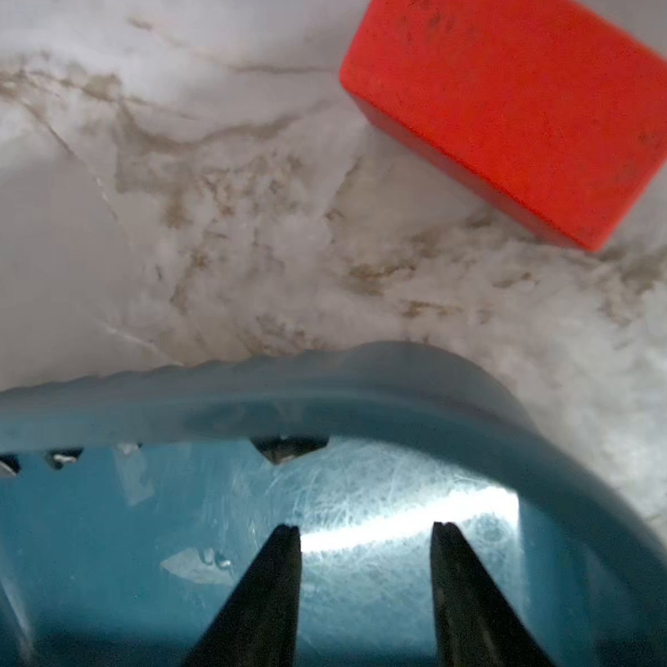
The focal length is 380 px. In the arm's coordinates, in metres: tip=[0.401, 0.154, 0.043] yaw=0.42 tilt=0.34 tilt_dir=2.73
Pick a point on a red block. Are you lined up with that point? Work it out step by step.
Red block: at (524, 108)
Going straight down, the gripper lands at: (387, 486)
Offset right in the picture ≈ 0.028 m
Offset up in the picture ≈ 0.090 m
Picture right, in the arm's axes = (cos(yaw), sin(yaw)) = (cos(0.42), sin(0.42)) = (0.913, 0.408)
Picture up, in the arm's axes = (-sin(yaw), cos(yaw)) = (-0.408, 0.913)
Move = offset right × picture right + offset up × picture up = 0.028 × (0.913, 0.408) + 0.090 × (-0.408, 0.913) = (-0.011, 0.094) m
Target = tip + move = (0.401, 0.154) + (-0.011, 0.094) = (0.390, 0.248) m
Distance to move = √((-0.011)² + 0.094²) = 0.095 m
Lined up (within 0.02 m)? 0.095 ≥ 0.02, so no
